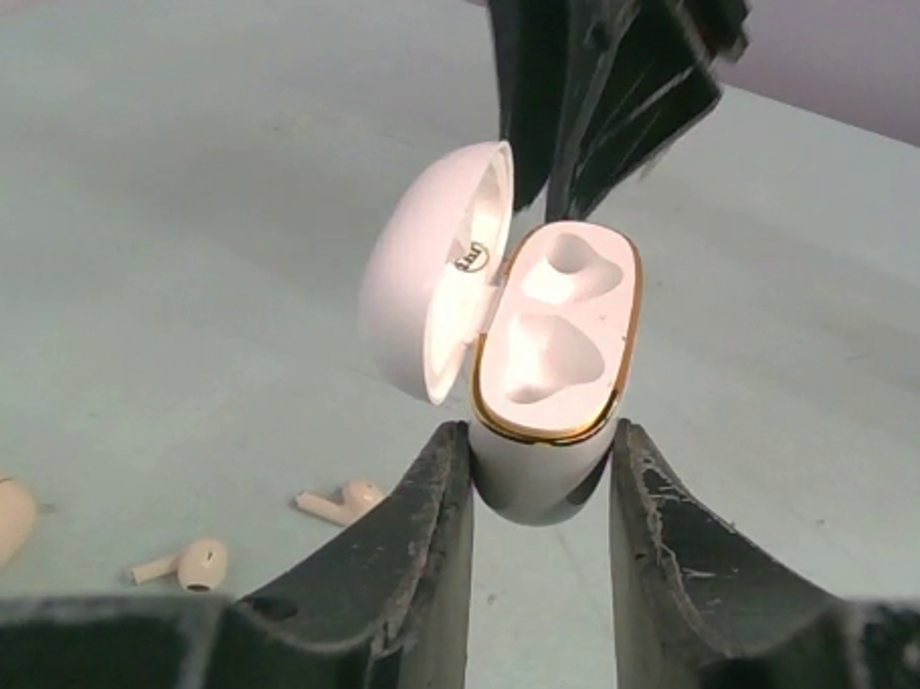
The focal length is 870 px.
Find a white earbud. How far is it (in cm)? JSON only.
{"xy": [197, 562], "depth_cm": 28.9}
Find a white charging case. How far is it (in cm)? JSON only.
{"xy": [542, 306], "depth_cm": 13.8}
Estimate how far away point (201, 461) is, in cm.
33.3
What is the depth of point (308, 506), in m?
0.320
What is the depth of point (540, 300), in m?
0.139
